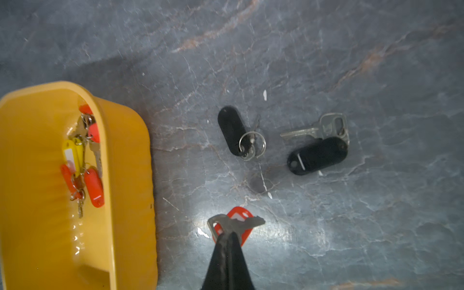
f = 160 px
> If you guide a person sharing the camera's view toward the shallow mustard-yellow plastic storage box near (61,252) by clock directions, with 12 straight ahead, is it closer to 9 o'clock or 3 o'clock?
9 o'clock.
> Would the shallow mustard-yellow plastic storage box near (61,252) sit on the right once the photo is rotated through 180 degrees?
Yes.
